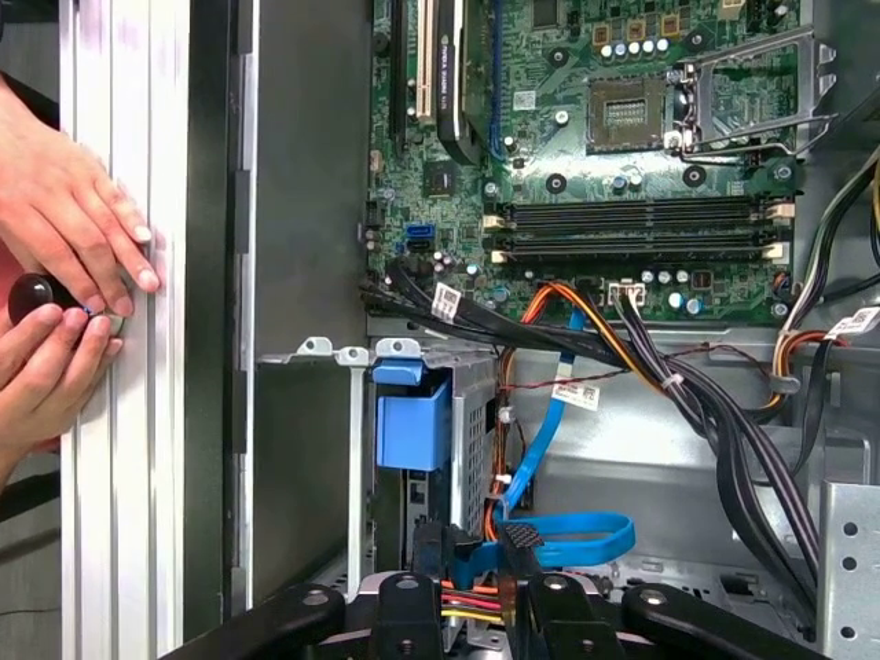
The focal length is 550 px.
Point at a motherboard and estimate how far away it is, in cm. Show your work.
Pixel: (536, 158)
Edges: (371, 149), (797, 163)
Size in pixels = √((797 − 371)² + (163 − 149)²) = 426 px
True size ≈ 24.6 cm
Depth = focal length × true size / size in pixels = 550 × 24.6 / 426 = 31.8 cm
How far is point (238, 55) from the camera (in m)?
0.21
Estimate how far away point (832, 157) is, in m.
0.29
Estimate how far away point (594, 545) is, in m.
0.20
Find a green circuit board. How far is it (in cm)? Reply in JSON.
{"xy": [547, 95], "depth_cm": 32.4}
